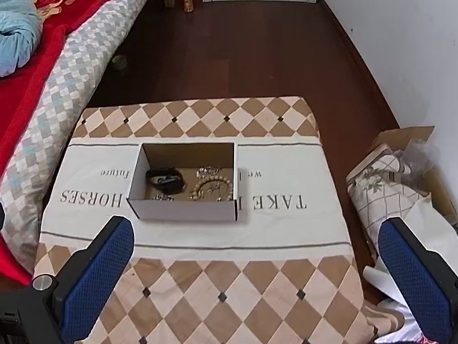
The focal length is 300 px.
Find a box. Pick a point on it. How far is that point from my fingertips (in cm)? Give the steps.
Where the fingertips would meet: at (257, 216), depth ≈ 12.9 cm
Box: at (184, 155), depth ≈ 54.1 cm
Ahead = object depth − fingertip depth = 54.1 − 12.9 = 41.2 cm
Right of the fingertips ≈ -13.3 cm
Down from the fingertips ≈ 0.3 cm
Distance = √(ahead² + right² + down²) = √(41.2² + (-13.3)² + 0.3²) = 43.3 cm
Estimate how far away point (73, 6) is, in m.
1.125
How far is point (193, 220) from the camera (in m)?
0.487
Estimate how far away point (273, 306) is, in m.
0.393
